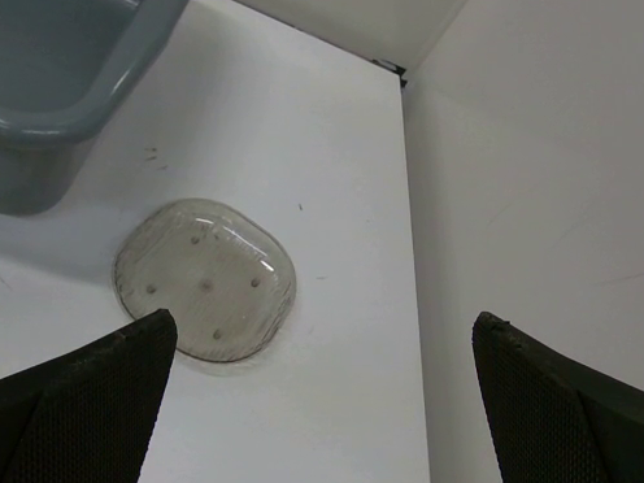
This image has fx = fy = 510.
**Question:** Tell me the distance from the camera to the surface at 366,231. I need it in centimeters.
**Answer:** 55.4 centimeters, roughly.

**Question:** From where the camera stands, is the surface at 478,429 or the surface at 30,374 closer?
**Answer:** Closer: the surface at 30,374

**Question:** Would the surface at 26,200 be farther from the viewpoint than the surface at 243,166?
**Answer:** No

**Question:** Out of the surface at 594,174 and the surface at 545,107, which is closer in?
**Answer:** The surface at 594,174 is closer to the camera.

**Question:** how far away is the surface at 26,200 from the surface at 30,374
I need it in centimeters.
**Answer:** My estimate is 33.2 centimeters.

